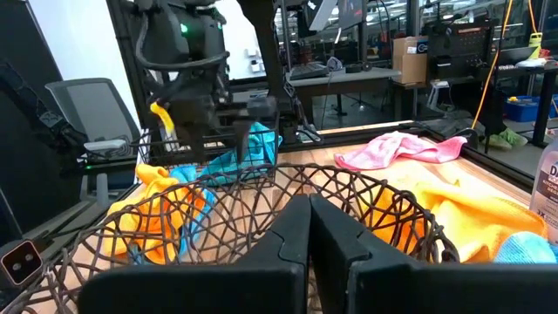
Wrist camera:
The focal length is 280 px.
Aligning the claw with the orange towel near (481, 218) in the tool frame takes 22.8 centimeters to the right and 13.0 centimeters down.
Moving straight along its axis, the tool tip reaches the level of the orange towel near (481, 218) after 19.4 centimeters.
